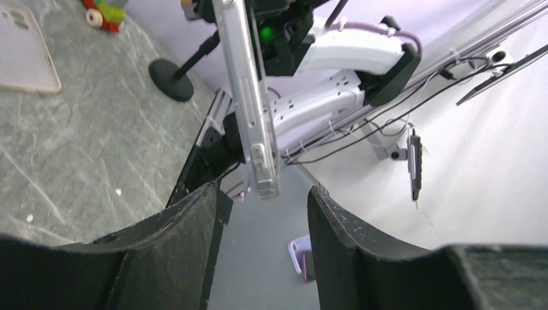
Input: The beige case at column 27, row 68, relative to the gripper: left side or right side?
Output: left
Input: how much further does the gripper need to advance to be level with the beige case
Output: 244 mm
